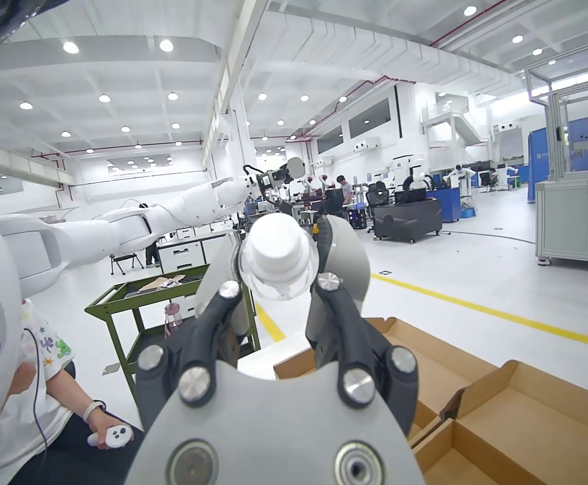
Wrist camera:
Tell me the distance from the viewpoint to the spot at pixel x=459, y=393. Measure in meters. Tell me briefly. It's 0.36 metres away.
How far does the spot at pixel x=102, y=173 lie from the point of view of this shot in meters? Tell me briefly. Its depth is about 6.19 metres.
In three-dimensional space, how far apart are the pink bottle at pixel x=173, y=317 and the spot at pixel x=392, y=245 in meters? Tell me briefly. I get 3.34 metres.
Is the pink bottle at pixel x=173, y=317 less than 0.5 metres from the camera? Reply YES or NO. NO
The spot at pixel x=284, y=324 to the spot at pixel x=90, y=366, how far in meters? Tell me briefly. Roughly 1.68 metres in a straight line.
